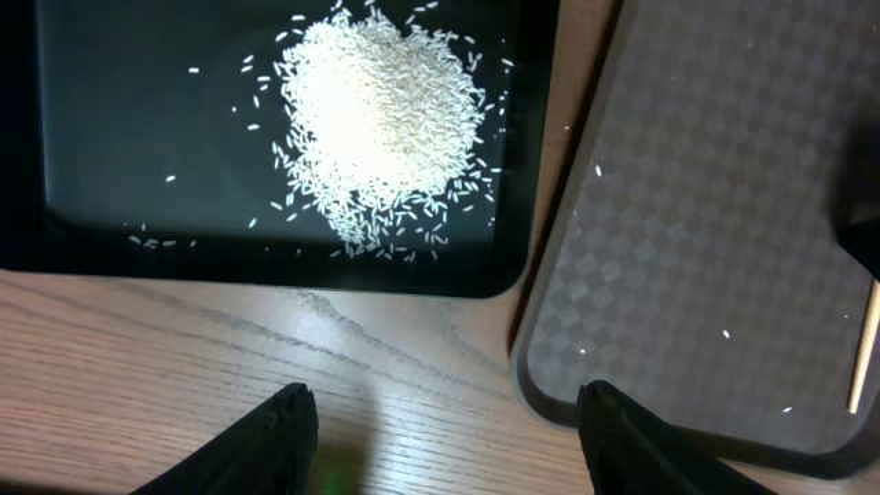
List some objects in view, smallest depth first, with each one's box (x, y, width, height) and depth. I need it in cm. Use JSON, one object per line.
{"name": "black tray", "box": [0, 0, 558, 297], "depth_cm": 24.0}
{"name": "white rice pile", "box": [276, 8, 209, 246], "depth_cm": 25.2}
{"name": "gray baking tray", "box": [512, 0, 368, 478], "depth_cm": 29.2}

